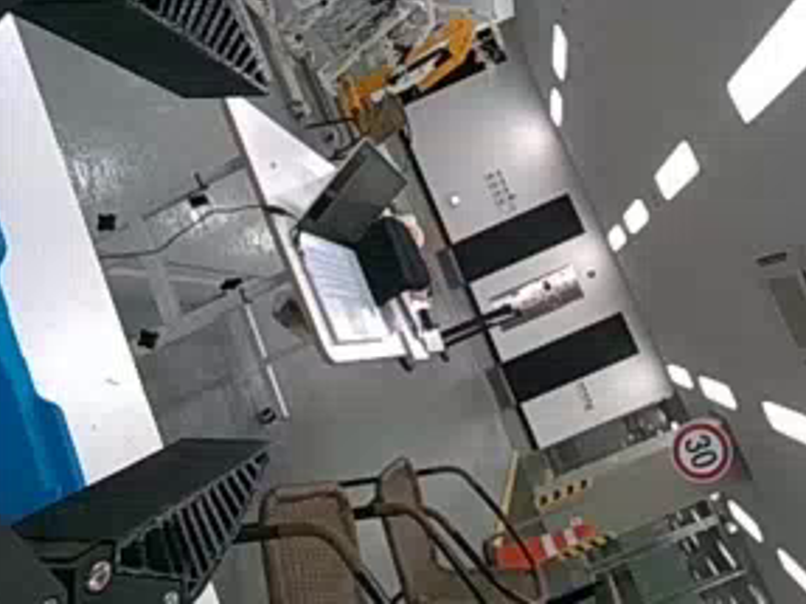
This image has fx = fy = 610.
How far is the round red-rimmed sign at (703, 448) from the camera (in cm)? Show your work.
True size ≈ 47.0 cm
Edge pixels: (703, 419), (703, 481)
Size in pixels = 481 - 419 = 62 px
Distance = focal length * true size / size in pixels = 610 * 47.0 / 62 = 462.4 cm
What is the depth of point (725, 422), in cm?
764.6
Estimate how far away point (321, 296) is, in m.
1.19
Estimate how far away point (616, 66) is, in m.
5.79
